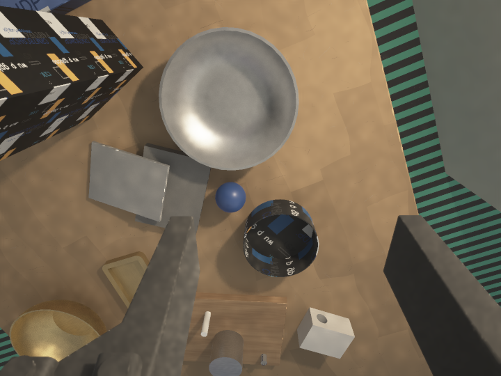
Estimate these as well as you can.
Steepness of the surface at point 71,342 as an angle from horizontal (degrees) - 38 degrees
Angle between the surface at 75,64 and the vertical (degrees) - 0 degrees
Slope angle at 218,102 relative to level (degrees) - 0 degrees
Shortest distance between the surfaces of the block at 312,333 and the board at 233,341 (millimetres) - 24 mm
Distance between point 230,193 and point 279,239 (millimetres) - 114 mm
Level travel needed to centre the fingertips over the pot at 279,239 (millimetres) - 194 mm
